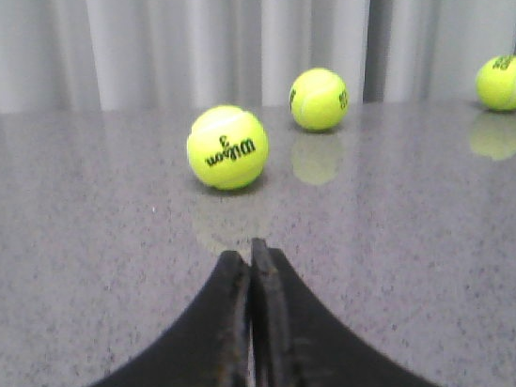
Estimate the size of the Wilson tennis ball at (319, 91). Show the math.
Physical size: about 7.1 cm
Edges: (319, 68), (319, 130)
Size in the image = 130 - 68 = 62 px
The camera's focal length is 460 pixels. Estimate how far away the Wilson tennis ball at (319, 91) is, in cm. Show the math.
Depth = focal length * physical size / size in the image = 460 * 7.1 / 62 = 52.7 cm
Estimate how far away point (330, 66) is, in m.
0.657
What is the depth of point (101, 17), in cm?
61.8
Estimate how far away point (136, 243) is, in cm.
32.3
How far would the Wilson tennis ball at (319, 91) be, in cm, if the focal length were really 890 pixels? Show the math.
Depth = focal length * physical size / size in the image = 890 * 7.1 / 62 = 101.9 cm
